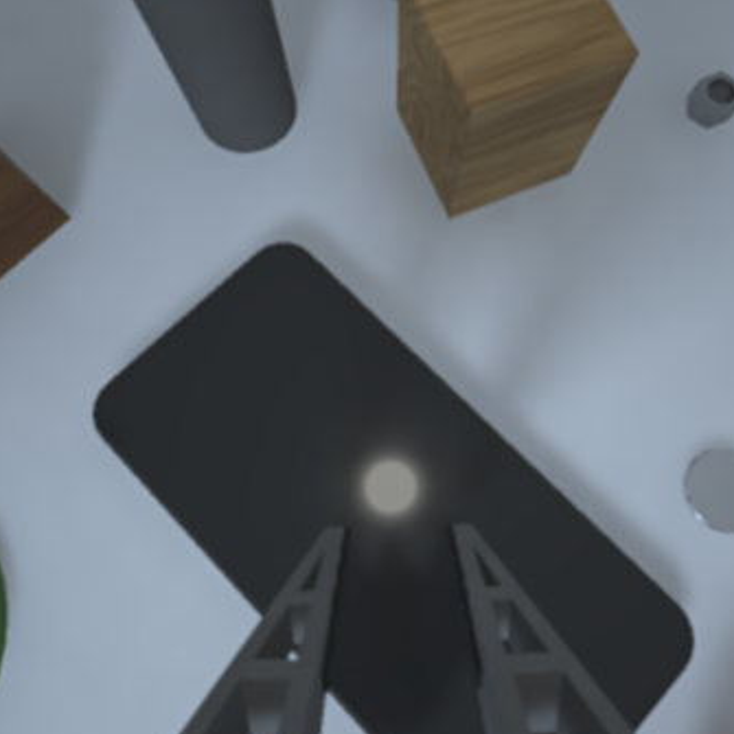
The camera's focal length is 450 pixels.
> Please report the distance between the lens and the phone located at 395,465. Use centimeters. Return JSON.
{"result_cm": 11.2}
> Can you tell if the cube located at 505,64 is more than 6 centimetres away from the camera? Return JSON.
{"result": true}
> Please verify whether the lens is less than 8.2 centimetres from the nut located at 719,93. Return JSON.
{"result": false}
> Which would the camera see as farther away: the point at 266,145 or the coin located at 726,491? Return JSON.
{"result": "point at 266,145"}
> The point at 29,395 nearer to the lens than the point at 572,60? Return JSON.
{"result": false}
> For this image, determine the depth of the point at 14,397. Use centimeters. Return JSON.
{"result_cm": 13.1}
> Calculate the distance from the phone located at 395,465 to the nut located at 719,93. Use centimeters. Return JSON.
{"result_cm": 15.4}
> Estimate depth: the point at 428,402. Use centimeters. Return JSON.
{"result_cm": 11.6}
